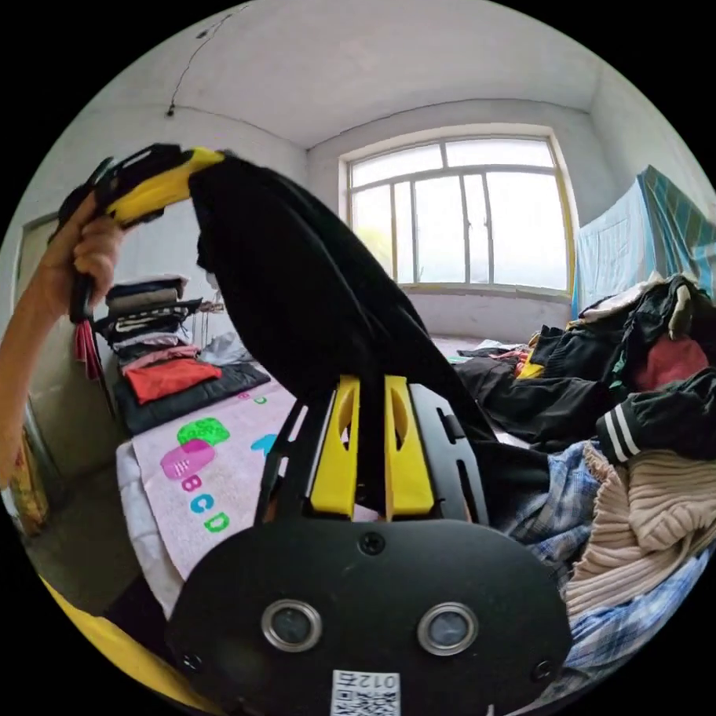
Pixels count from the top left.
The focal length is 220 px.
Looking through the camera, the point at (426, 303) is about 2.1 m away.
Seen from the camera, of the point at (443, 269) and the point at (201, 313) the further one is the point at (443, 269).
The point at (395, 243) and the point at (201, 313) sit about 2.1 m from each other.
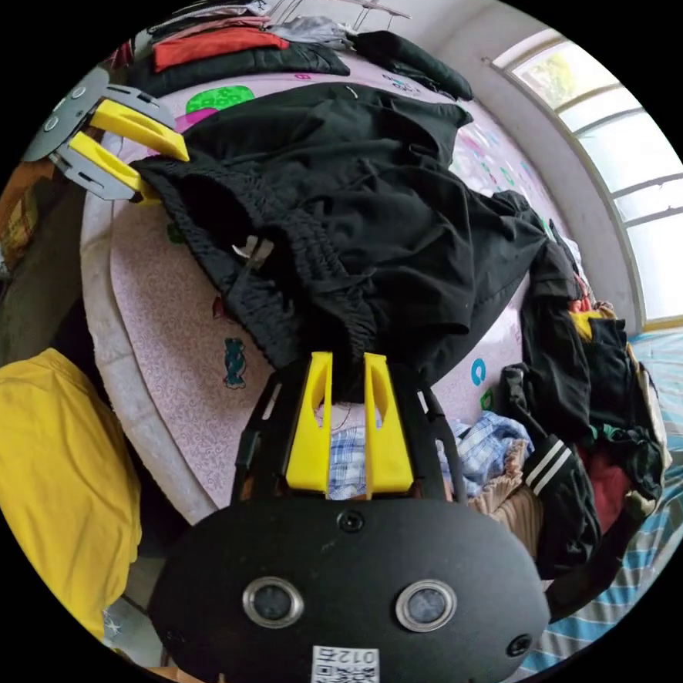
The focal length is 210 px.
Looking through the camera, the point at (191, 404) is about 0.2 m away.
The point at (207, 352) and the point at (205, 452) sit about 0.1 m from each other.
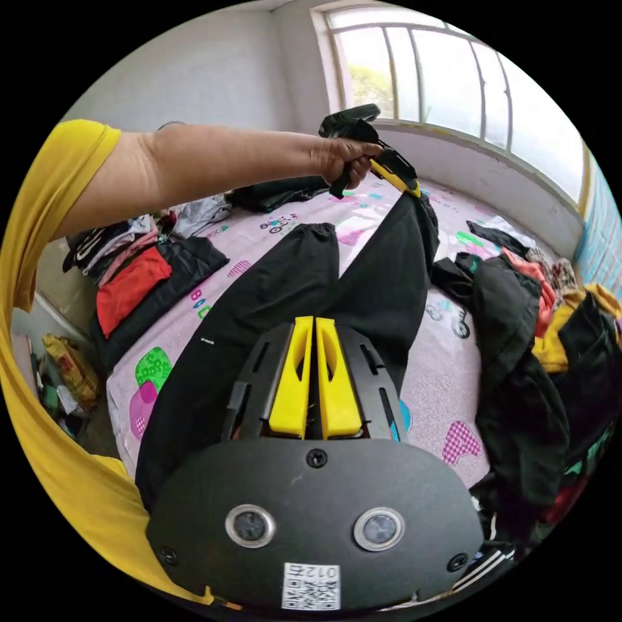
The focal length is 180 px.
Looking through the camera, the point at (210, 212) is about 0.8 m away.
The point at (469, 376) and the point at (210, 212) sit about 1.3 m from each other.
